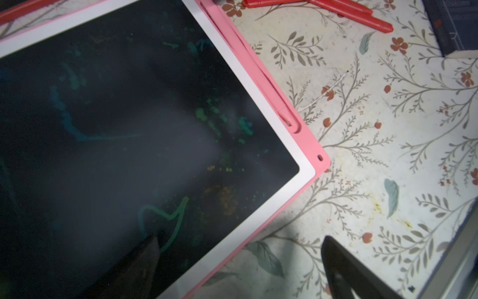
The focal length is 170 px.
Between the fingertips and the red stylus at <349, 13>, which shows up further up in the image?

the red stylus at <349, 13>

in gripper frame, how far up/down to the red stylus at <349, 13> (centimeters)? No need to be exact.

up by 12

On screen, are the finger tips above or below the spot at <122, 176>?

below

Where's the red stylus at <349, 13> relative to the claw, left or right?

right

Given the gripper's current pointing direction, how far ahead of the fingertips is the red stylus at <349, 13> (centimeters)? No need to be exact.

13

